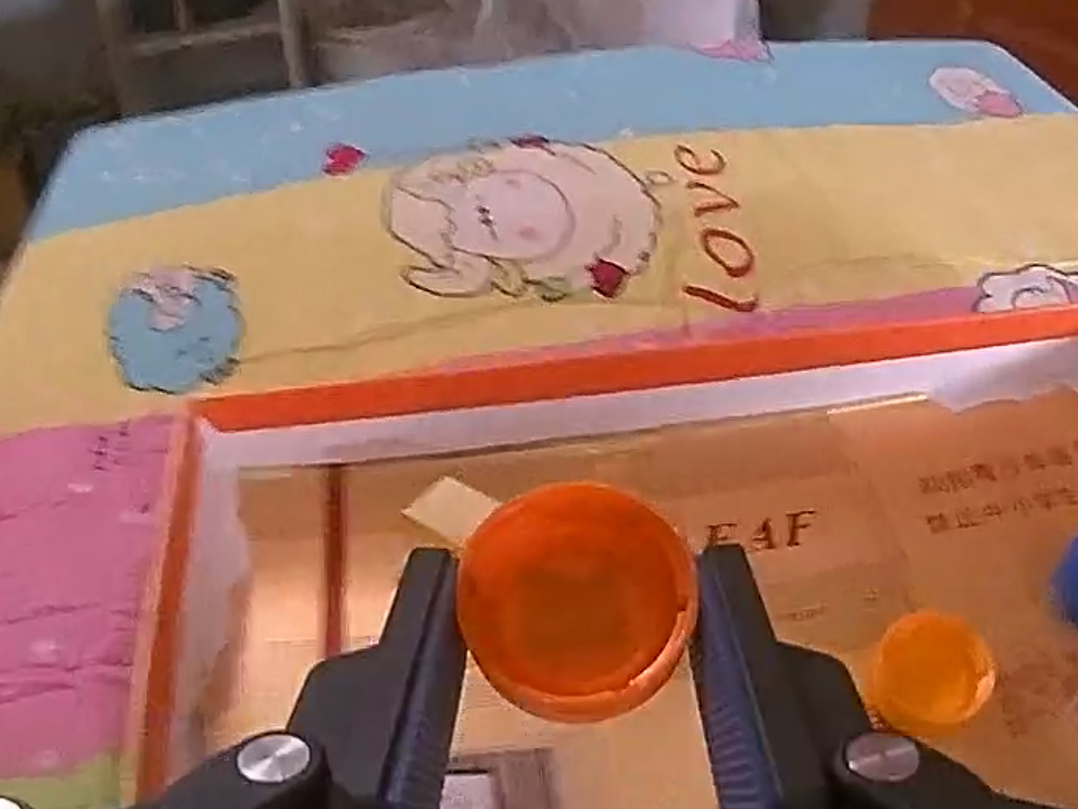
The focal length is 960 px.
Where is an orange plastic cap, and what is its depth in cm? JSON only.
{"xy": [577, 586], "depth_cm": 11.8}
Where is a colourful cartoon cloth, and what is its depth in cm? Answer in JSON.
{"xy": [637, 192], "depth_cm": 39.0}
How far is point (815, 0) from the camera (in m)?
1.533
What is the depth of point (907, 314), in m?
0.332
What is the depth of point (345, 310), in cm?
33.3
